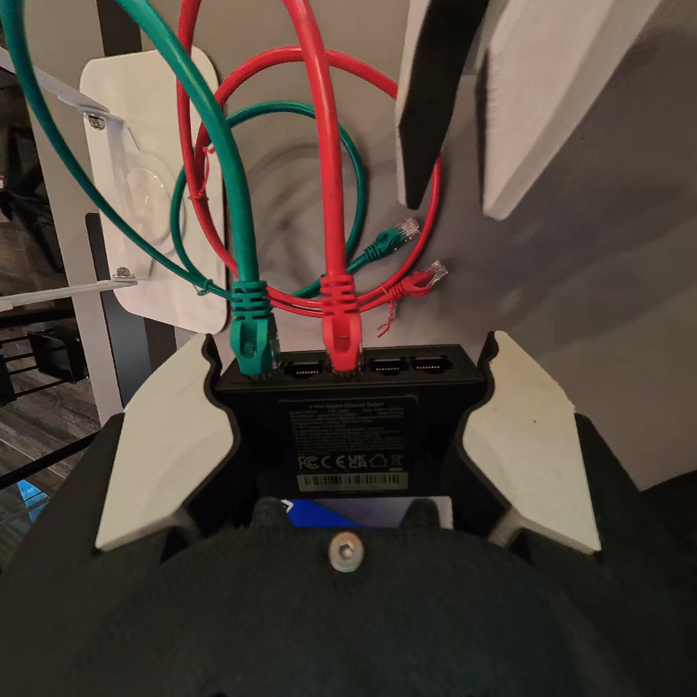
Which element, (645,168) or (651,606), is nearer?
(651,606)

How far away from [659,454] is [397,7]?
12.07 inches

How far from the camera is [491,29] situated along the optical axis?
82 millimetres

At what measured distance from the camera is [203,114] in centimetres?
7.5

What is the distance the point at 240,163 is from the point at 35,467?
182.2 cm

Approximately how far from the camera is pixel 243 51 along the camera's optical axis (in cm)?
20.7

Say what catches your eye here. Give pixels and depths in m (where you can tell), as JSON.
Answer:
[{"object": "green cord", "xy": [211, 124]}, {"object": "switch", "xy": [349, 422], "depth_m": 0.094}]

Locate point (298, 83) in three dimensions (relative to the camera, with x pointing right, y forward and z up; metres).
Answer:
(-0.034, 0.199, 0.181)

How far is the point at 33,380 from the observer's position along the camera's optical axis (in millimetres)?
2158

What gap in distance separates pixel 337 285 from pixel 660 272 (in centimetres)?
18.4

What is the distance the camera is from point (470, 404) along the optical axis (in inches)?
3.56

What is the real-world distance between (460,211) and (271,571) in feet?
0.660

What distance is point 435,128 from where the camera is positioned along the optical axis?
0.086 metres

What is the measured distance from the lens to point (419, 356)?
0.100 metres

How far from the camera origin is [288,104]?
7.35 inches

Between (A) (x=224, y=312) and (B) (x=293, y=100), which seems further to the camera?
(A) (x=224, y=312)

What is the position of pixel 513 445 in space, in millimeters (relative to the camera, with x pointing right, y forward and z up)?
(40, 71, -24)

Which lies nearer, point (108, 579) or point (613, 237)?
point (108, 579)
